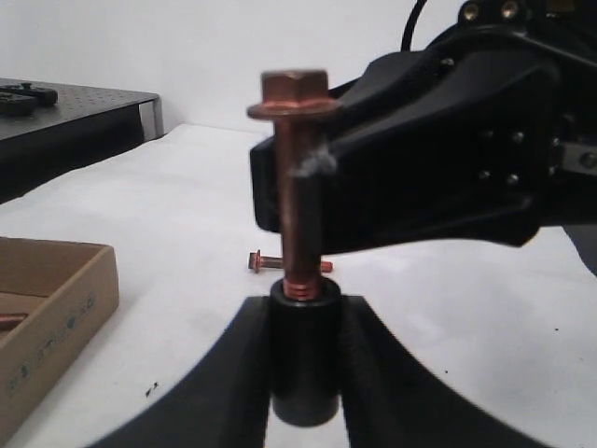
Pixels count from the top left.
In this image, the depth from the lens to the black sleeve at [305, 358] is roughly 4.2 in.
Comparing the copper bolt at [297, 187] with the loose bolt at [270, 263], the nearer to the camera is the copper bolt.
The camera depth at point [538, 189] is 5.1 in.
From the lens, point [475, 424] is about 2.5 in away.
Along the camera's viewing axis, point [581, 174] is 5.1 in out.
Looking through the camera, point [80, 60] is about 35.2 in away.
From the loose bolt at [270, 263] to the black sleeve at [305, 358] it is 11.8 in.
